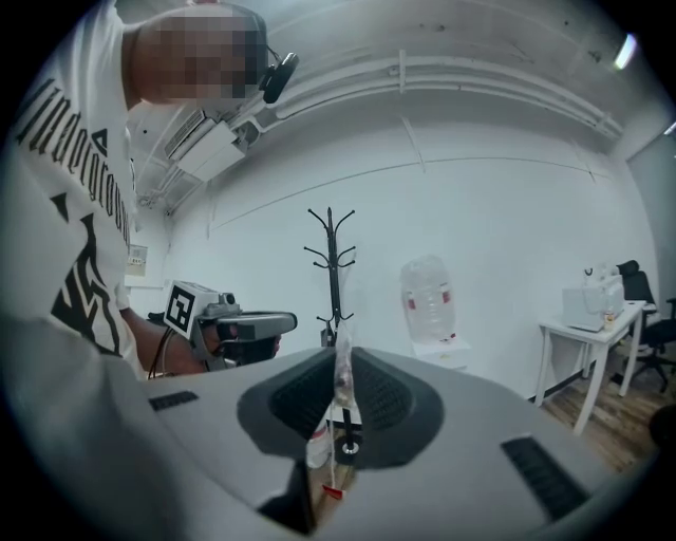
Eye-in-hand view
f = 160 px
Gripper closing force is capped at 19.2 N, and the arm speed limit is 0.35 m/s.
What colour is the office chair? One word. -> Black
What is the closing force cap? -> It is 19.2 N.
Looking at this photo, what's the depth of the surface at <273, 255> in metres? Digits only. -> 1.45
Depth estimate for the black coat rack at <330, 264>, please. Answer in metres. Digits only. -> 0.98
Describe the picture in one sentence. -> A fisheye view from a gripper shows a person in a printed shirt holding a device in a white-walled room with a coat stand, a table and an office chair.
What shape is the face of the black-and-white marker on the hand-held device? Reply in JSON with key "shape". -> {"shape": "square"}
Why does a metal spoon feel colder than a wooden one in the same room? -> Metal conducts heat away from your hand faster than wood does.
